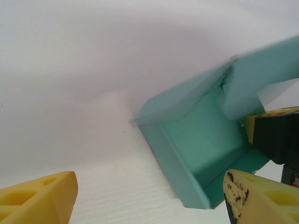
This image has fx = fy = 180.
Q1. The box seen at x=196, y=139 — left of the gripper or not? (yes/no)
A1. no

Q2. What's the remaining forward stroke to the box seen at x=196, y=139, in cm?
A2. 12.4

